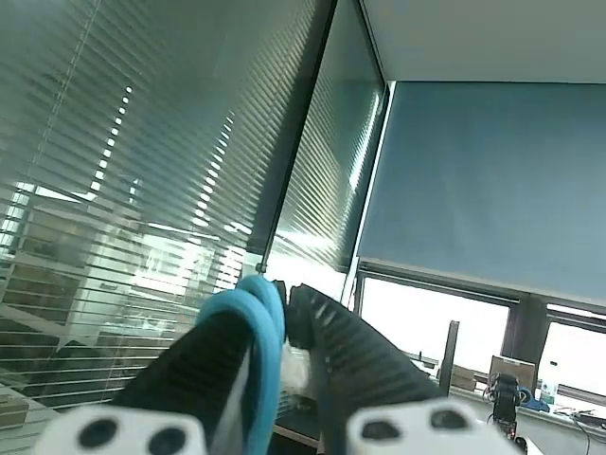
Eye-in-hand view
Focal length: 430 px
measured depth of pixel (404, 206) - 2.22 m
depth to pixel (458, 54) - 1.98 m
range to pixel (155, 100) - 0.89 m
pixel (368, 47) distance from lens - 1.95 m
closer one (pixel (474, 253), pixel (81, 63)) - pixel (81, 63)
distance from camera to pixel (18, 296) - 0.68 m
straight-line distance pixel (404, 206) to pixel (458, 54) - 0.75 m
